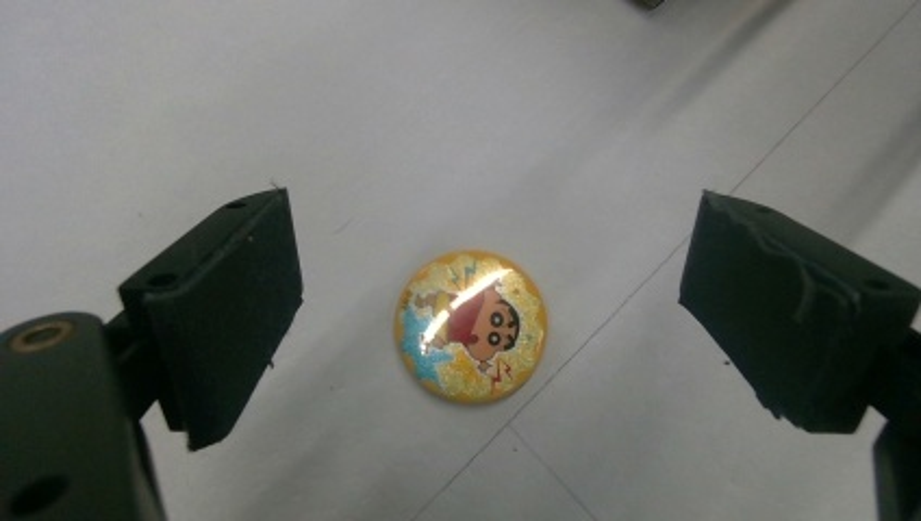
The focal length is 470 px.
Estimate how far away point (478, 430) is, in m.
0.132
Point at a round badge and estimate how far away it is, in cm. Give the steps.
Location: (472, 313)
Endpoints: (396, 326), (546, 326)
Size in pixels = 546 - 396 = 150 px
Physical size ≈ 4.3 cm
Distance from the camera = focal length * physical size / size in pixels = 470 * 4.3 / 150 = 13.5 cm
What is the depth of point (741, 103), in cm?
16.3
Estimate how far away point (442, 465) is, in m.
0.129
